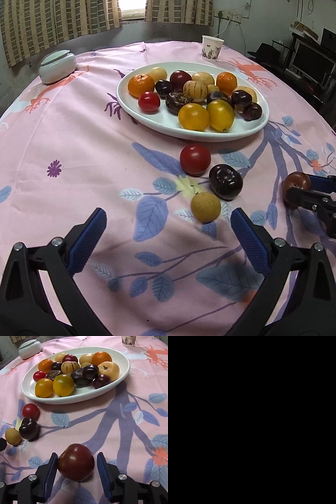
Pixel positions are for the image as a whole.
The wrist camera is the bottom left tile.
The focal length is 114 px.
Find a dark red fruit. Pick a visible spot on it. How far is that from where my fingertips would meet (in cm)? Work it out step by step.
Where the fingertips would meet: pixel (79, 458), depth ≈ 12.9 cm
Dark red fruit: pixel (76, 463), depth ≈ 10.6 cm
Forward = object depth − fingertip depth = 10.6 − 12.9 = -2.3 cm
Right of the fingertips ≈ -0.3 cm
Down from the fingertips ≈ -0.1 cm
Straight-line distance = √(forward² + right² + down²) = √((-2.3)² + (-0.3)² + (-0.1)²) = 2.3 cm
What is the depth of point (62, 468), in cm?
11.0
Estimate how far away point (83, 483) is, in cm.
12.1
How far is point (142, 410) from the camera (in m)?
0.157
